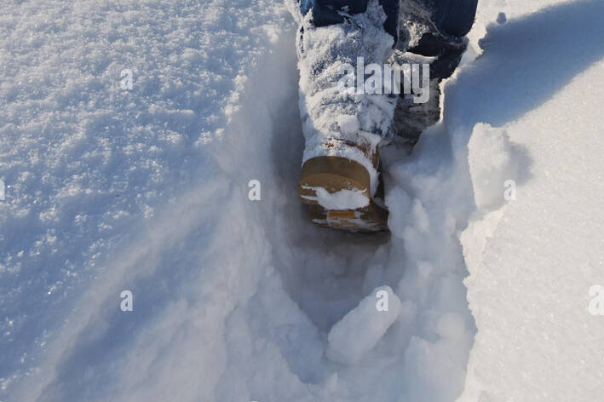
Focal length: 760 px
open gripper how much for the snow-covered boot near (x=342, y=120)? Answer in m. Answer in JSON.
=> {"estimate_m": 0.115}
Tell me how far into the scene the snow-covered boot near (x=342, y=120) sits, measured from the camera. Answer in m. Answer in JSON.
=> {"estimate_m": 0.973}
